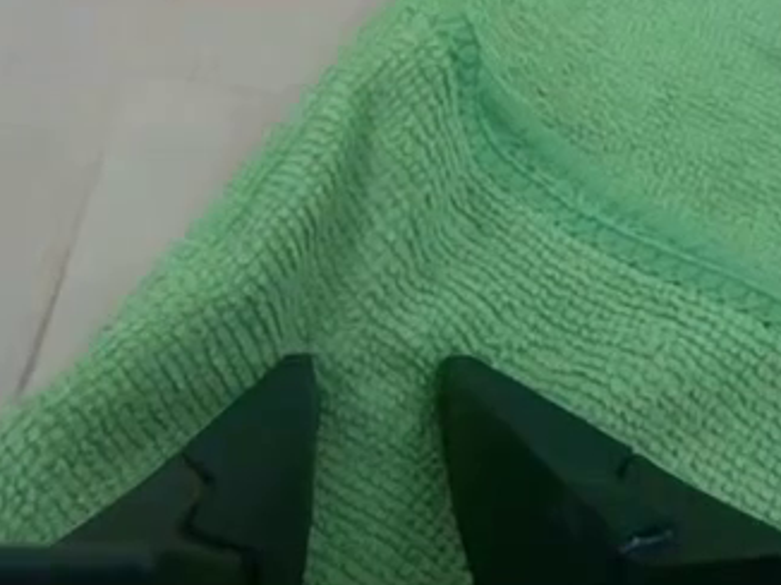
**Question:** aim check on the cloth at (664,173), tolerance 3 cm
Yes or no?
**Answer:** No

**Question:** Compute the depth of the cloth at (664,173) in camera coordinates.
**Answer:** 12.3 cm

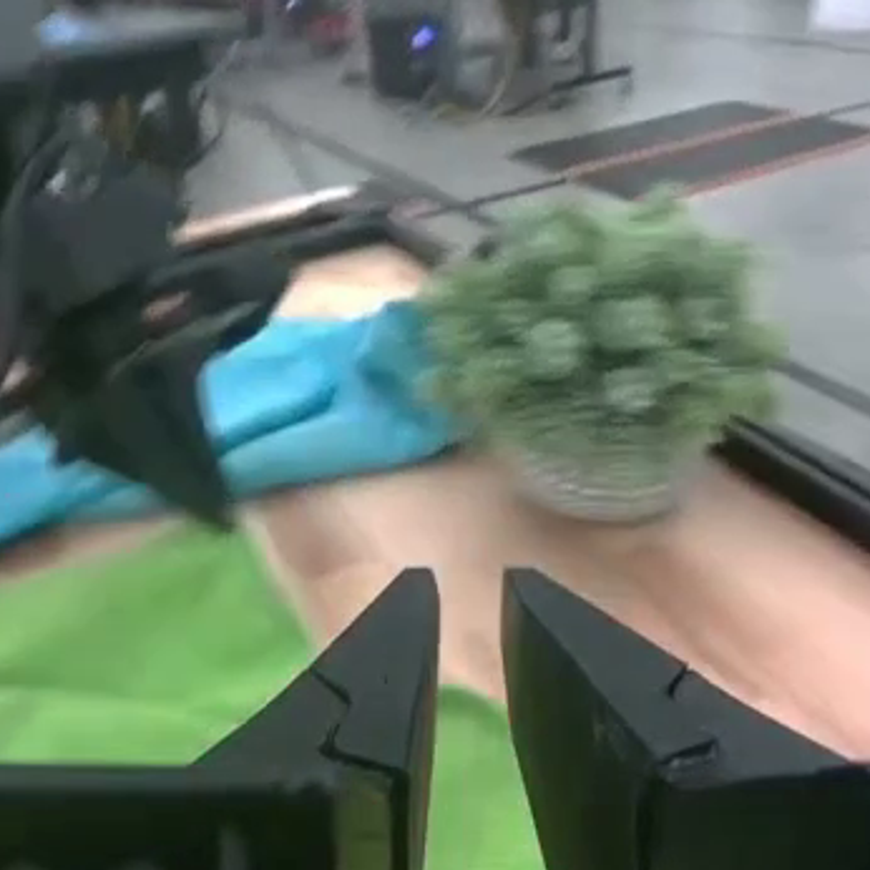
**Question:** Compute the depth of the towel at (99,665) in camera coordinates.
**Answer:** 34.0 cm

